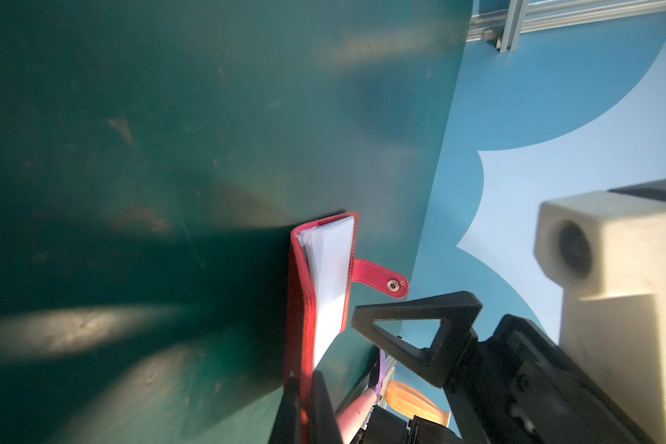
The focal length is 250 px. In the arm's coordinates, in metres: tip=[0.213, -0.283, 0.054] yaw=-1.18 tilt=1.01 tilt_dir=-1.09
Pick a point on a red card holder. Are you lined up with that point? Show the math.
Red card holder: pixel (370, 274)
Going straight down, the gripper lands at: (229, 328)
Error right in the image ~ 0.121 m
Error up in the image ~ -0.029 m (measured parallel to the ground, though from here the point appears above the landing spot)
Image right, in the arm's axes = (cos(yaw), sin(yaw)) = (cos(-1.18), sin(-1.18)) = (0.381, -0.925)
Image up, in the arm's axes = (-sin(yaw), cos(yaw)) = (0.925, 0.381)
Move = error right * image right + error up * image up = 0.121 * (0.381, -0.925) + (-0.029) * (0.925, 0.381) = (0.019, -0.123) m
Target = tip + move = (0.213, -0.283) + (0.019, -0.123) = (0.232, -0.406) m
Distance to move = sqrt(0.019**2 + (-0.123)**2) = 0.124 m
Lined up (within 0.02 m)? 0.124 >= 0.02, so no
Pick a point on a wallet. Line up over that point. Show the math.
Wallet: pixel (324, 269)
Going straight down, the gripper lands at: (229, 328)
Error right in the image ~ 0.065 m
Error up in the image ~ 0.000 m
Image right, in the arm's axes = (cos(yaw), sin(yaw)) = (cos(-1.18), sin(-1.18)) = (0.381, -0.925)
Image up, in the arm's axes = (-sin(yaw), cos(yaw)) = (0.925, 0.381)
Move = error right * image right + error up * image up = 0.065 * (0.381, -0.925) + 0.000 * (0.925, 0.381) = (0.025, -0.060) m
Target = tip + move = (0.213, -0.283) + (0.025, -0.060) = (0.238, -0.343) m
Distance to move = sqrt(0.025**2 + (-0.060)**2) = 0.065 m
Lined up to begin with (within 0.02 m)? 0.065 >= 0.02, so no
